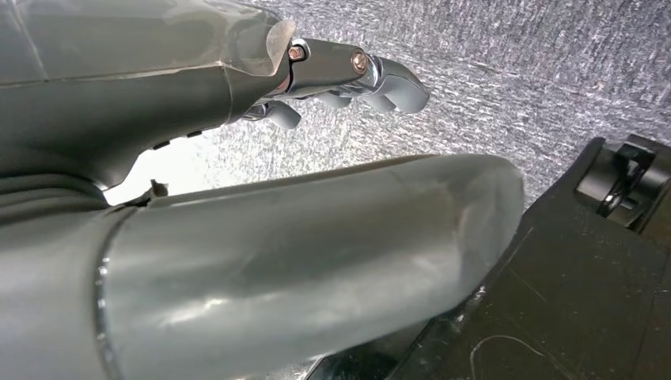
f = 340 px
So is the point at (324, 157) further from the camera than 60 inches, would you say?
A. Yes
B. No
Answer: B
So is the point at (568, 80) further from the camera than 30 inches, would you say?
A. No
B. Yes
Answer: A
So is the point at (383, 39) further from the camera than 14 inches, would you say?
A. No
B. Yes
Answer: B
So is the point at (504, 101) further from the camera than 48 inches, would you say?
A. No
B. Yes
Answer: A
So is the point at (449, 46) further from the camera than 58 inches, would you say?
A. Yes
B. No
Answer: B
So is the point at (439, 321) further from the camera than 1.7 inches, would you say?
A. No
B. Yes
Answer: B
